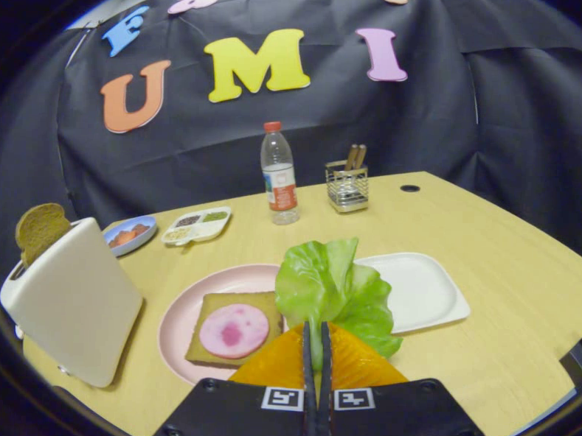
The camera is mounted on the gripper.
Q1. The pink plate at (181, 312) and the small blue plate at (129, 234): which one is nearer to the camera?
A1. pink plate

